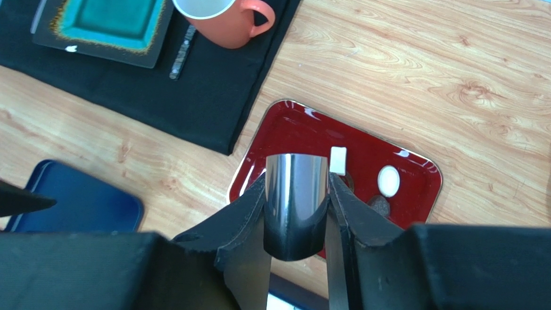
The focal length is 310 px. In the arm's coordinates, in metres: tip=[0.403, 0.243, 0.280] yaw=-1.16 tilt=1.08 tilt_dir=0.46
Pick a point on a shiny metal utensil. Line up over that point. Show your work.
Shiny metal utensil: pixel (296, 171)
Where the gripper would land: (296, 178)
Error right in the picture ~ 0.005 m
Error up in the picture ~ -0.001 m
Picture right, in the arm's axes = (cos(yaw), sin(yaw)) = (cos(-1.16), sin(-1.16)) = (0.399, -0.917)
Picture up, in the arm's axes = (-sin(yaw), cos(yaw)) = (0.917, 0.399)
Move = error right * picture right + error up * picture up = 0.005 * (0.399, -0.917) + (-0.001) * (0.917, 0.399) = (0.001, -0.005) m
Goal = tip + move = (0.403, 0.243) + (0.001, -0.005) = (0.404, 0.238) m
Distance to move = sqrt(0.001**2 + (-0.005)**2) = 0.005 m
Lined up to begin with (within 0.02 m)? 0.005 < 0.02, so yes
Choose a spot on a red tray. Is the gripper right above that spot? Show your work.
Red tray: pixel (296, 129)
Where the gripper would land: (296, 178)
Error right in the picture ~ -0.028 m
Error up in the picture ~ 0.088 m
Picture right, in the arm's axes = (cos(yaw), sin(yaw)) = (cos(-1.16), sin(-1.16)) = (0.399, -0.917)
Picture up, in the arm's axes = (-sin(yaw), cos(yaw)) = (0.917, 0.399)
Move = error right * picture right + error up * picture up = -0.028 * (0.399, -0.917) + 0.088 * (0.917, 0.399) = (0.070, 0.061) m
Goal = tip + move = (0.403, 0.243) + (0.070, 0.061) = (0.473, 0.304) m
Distance to move = sqrt(0.070**2 + 0.061**2) = 0.093 m
Lined up (within 0.02 m)? 0.093 >= 0.02, so no
